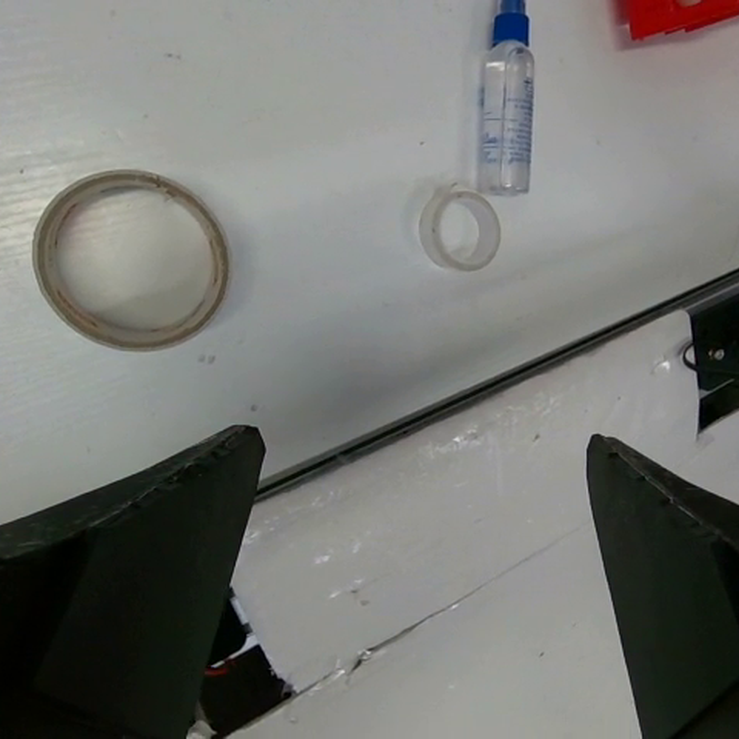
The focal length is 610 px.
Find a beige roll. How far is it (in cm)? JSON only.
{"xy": [45, 247], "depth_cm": 27.1}
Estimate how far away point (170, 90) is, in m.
0.313
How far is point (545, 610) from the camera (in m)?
0.515
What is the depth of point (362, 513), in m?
0.408
